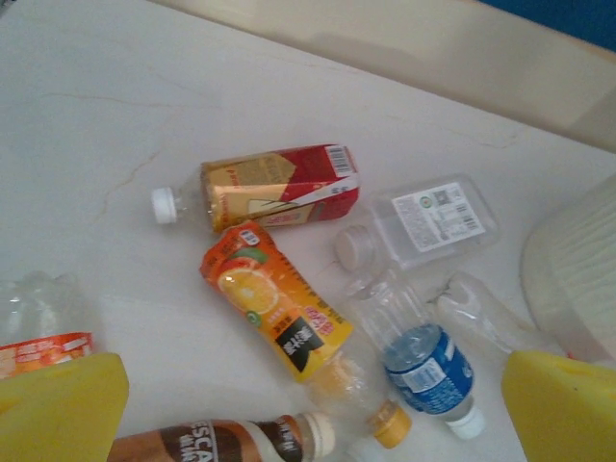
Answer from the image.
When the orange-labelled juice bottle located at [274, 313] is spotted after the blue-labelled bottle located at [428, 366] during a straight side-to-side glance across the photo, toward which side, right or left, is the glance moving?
Left
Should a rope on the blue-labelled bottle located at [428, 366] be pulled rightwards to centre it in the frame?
No
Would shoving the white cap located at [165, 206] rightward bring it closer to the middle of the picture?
Yes
